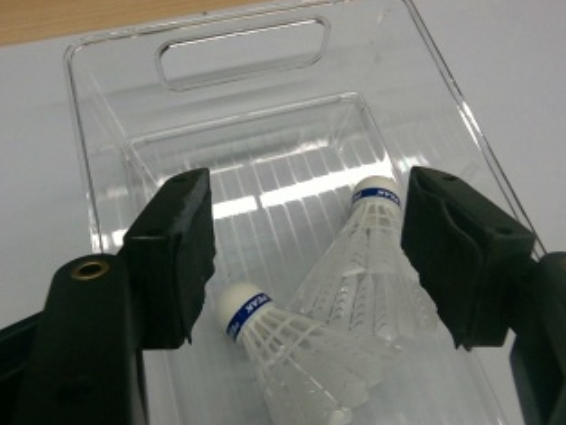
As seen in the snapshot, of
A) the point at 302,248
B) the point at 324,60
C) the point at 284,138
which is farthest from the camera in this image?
the point at 324,60

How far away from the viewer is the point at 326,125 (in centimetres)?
24.7

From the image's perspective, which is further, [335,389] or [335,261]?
[335,261]

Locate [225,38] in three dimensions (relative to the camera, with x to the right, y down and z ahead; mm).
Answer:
(-39, -118, 267)

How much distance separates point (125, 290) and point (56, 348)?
1.4cm

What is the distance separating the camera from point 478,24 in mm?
293

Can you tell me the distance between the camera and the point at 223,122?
0.794ft

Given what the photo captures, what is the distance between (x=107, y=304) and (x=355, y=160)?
19.6 centimetres

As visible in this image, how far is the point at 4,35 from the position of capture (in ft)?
0.909

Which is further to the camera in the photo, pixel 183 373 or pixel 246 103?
pixel 246 103

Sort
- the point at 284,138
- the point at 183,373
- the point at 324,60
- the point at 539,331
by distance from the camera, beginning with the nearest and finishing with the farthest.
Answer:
the point at 539,331
the point at 183,373
the point at 284,138
the point at 324,60

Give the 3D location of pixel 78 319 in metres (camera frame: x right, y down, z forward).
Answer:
(-0.032, 0.017, 0.061)

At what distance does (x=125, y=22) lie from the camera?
26.9 cm

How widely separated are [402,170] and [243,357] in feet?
0.467

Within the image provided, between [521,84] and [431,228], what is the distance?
9.43 inches

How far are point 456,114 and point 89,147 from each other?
15.1 cm

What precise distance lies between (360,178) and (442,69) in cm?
8.0

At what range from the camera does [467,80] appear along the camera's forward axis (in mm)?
272

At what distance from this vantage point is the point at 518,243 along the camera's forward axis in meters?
0.079

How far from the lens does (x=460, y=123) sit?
168 mm

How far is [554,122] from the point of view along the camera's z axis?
26.5 centimetres

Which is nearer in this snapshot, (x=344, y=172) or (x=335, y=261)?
(x=335, y=261)

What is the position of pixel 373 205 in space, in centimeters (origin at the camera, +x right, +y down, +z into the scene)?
(4.5, -0.4, 19.8)
